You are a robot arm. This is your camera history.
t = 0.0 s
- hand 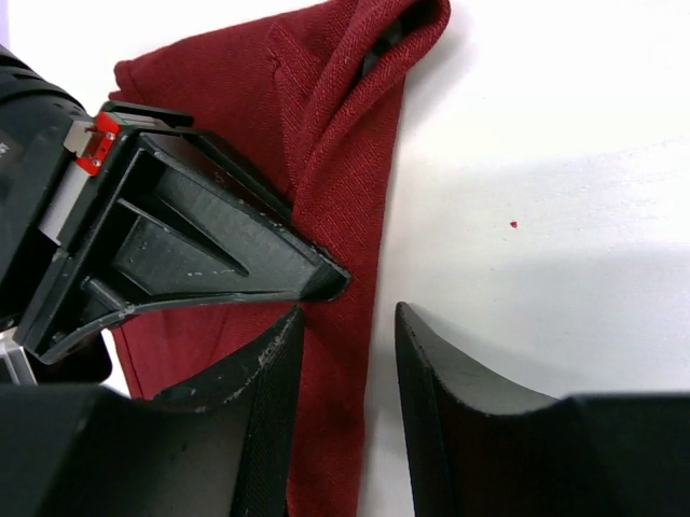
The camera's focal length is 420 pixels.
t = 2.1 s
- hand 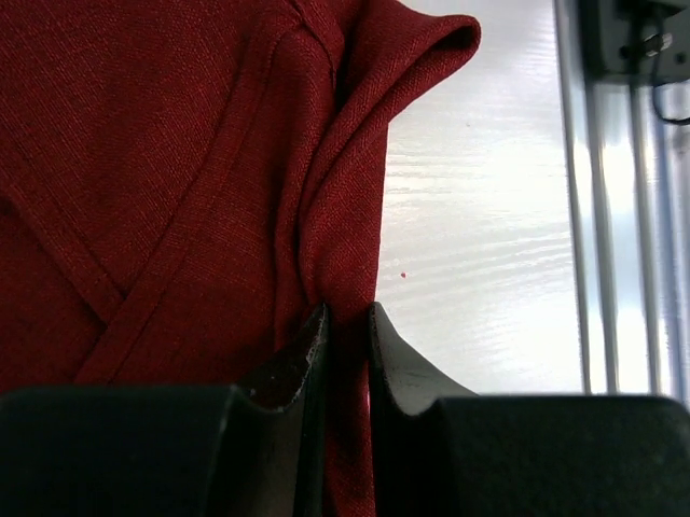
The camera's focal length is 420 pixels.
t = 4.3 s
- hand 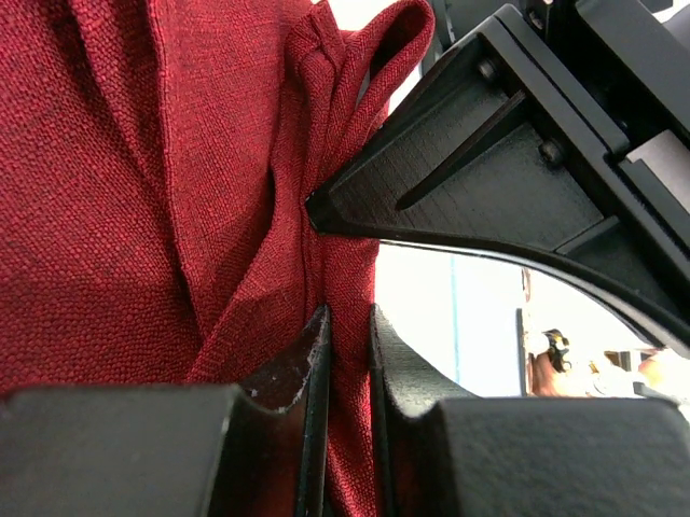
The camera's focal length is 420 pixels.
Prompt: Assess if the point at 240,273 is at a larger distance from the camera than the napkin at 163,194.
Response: Yes

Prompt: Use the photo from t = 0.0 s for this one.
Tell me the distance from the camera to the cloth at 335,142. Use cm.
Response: 13.6 cm

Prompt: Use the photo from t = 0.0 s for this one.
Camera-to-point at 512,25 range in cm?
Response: 12.6 cm

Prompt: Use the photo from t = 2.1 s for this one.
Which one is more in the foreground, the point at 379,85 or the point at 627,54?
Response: The point at 379,85

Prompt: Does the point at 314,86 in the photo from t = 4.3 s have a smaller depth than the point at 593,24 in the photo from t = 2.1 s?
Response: Yes

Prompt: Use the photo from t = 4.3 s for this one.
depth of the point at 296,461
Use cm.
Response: 7.3 cm

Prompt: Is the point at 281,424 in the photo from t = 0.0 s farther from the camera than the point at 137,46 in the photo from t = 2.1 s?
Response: No

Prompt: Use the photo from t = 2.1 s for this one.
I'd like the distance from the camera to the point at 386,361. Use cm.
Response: 9.7 cm

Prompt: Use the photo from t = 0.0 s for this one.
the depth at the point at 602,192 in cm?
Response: 11.2 cm

